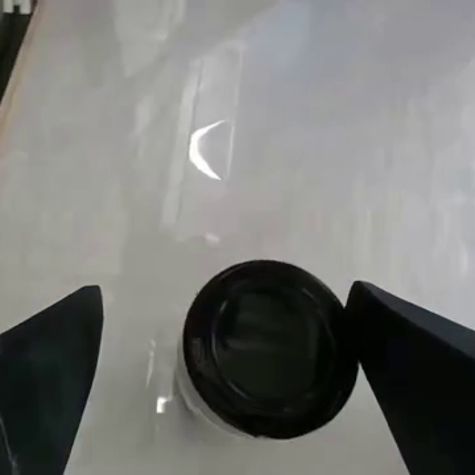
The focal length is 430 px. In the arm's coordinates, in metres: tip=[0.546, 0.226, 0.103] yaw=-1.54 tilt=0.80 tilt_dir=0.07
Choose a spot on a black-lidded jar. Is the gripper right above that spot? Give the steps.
Black-lidded jar: pixel (267, 350)
Going straight down, the gripper lands at: (235, 318)
Gap right in the image ≈ 0.008 m
Gap up in the image ≈ -0.008 m
Image right, in the arm's axes = (cos(yaw), sin(yaw)) = (cos(-1.54), sin(-1.54)) = (0.031, -1.000)
Image up, in the arm's axes = (-sin(yaw), cos(yaw)) = (1.000, 0.031)
Move = gap right × image right + gap up × image up = 0.008 × (0.031, -1.000) + (-0.008) × (1.000, 0.031) = (-0.008, -0.008) m
Target = tip + move = (0.546, 0.226) + (-0.008, -0.008) = (0.538, 0.218) m
Distance to move = √((-0.008)² + (-0.008)²) = 0.011 m
Lined up (within 0.02 m)? 0.011 < 0.02, so yes
